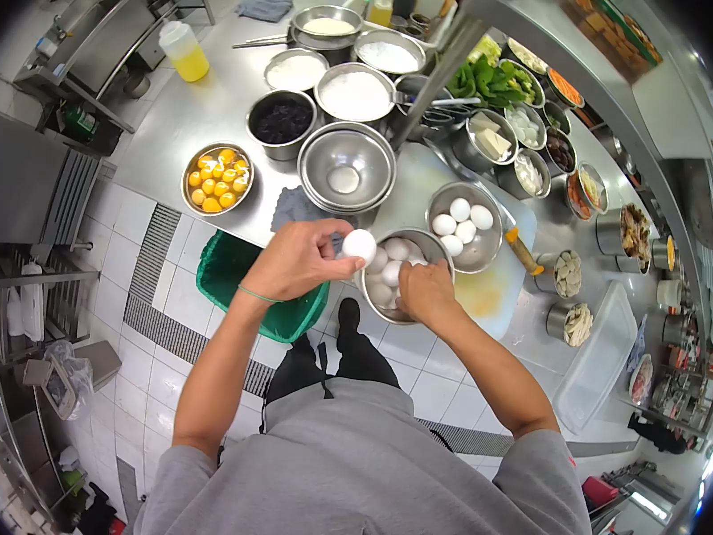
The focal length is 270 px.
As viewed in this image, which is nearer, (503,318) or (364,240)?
(364,240)

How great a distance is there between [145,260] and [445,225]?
1645 mm

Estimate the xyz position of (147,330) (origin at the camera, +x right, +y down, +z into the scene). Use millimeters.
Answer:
(-1263, 372, 1273)

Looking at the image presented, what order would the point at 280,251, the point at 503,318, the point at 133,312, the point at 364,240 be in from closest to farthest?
the point at 280,251, the point at 364,240, the point at 503,318, the point at 133,312

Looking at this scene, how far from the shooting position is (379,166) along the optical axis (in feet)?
1.62

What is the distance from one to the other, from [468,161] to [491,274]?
0.27 meters

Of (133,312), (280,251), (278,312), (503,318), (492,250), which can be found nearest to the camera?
(280,251)

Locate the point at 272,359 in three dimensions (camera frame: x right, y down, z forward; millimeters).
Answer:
(-481, 529, 1460)

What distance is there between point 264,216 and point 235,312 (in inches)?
12.80

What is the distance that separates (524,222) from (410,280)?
395 mm

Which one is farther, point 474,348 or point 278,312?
point 278,312

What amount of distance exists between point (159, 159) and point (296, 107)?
0.37 m

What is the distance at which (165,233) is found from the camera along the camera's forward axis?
1326 mm

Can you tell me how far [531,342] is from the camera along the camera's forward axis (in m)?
0.63

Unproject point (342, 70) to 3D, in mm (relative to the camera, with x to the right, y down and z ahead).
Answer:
(-24, -417, 467)

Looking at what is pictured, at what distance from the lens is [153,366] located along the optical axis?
1280mm

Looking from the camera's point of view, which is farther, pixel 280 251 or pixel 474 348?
pixel 474 348

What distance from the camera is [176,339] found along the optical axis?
133.6 centimetres

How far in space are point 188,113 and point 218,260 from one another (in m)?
0.48

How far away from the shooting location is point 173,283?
1278 millimetres

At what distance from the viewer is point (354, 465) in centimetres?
24.9

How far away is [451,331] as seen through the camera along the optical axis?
35.4 centimetres

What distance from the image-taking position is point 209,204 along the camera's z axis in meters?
0.48
